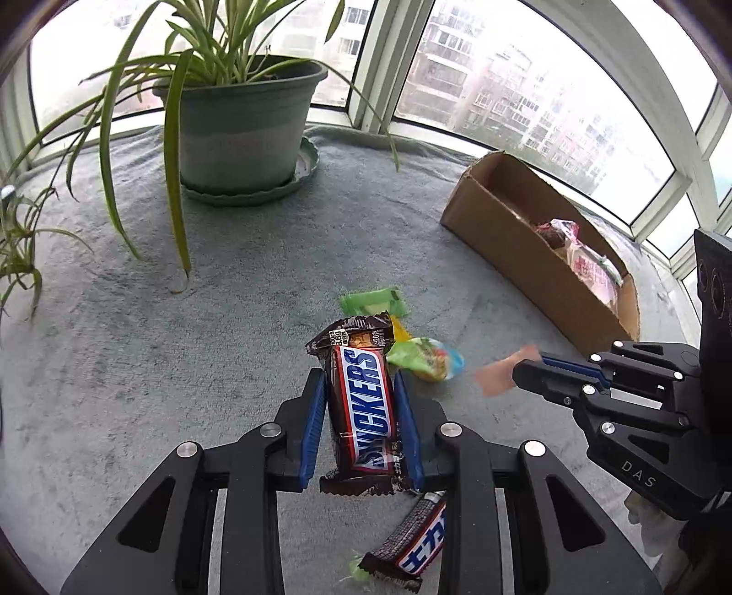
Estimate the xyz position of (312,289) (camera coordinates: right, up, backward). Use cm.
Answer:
(-3.4, 1.1, -19.8)

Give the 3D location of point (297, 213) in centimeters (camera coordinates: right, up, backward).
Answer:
(-5.6, 8.0, -23.6)

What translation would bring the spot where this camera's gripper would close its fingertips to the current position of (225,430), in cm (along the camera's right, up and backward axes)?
(-7.7, -3.7, -0.5)

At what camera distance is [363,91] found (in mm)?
290

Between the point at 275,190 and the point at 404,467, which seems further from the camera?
the point at 275,190

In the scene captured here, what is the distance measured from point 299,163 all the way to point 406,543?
1.106 ft

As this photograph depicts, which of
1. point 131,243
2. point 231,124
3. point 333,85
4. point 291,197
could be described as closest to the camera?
point 231,124

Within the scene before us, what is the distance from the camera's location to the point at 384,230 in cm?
24.9

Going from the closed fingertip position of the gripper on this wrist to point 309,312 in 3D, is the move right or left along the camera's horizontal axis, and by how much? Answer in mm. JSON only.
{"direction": "left", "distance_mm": 34}

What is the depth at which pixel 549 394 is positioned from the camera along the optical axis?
0.390ft

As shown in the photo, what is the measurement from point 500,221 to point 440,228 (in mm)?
65

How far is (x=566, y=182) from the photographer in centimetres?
46.0

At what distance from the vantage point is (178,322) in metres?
0.160

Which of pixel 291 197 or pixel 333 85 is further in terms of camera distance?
pixel 333 85

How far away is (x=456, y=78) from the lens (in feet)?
0.991

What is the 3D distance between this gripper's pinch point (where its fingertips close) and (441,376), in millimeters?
60

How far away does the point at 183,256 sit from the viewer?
0.144 metres

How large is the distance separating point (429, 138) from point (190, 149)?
0.337 metres

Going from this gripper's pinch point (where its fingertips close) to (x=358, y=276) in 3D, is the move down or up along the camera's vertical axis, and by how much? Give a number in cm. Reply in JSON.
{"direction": "up", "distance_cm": 5.6}

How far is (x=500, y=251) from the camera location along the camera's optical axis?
0.242 m

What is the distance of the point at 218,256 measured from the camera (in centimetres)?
19.4

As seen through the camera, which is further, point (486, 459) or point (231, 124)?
point (231, 124)

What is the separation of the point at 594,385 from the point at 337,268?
18.8 cm

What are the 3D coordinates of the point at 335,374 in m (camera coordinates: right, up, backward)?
(-0.010, -0.028, -0.110)

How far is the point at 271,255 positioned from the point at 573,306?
0.898ft

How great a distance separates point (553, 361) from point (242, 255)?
0.732 feet

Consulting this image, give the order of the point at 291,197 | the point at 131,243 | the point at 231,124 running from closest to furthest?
the point at 231,124
the point at 131,243
the point at 291,197
